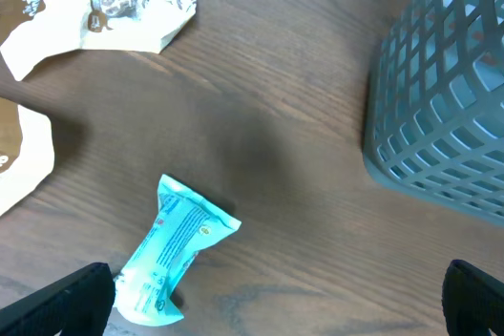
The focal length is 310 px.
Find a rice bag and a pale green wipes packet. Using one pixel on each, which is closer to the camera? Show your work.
Rice bag: at (44, 28), depth ≈ 29.6 cm
Pale green wipes packet: at (193, 223), depth ≈ 25.9 cm
Comparison: 25.9 < 29.6
Closer to the camera: pale green wipes packet
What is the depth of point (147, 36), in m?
0.35
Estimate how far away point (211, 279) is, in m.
0.28
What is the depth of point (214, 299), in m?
0.28
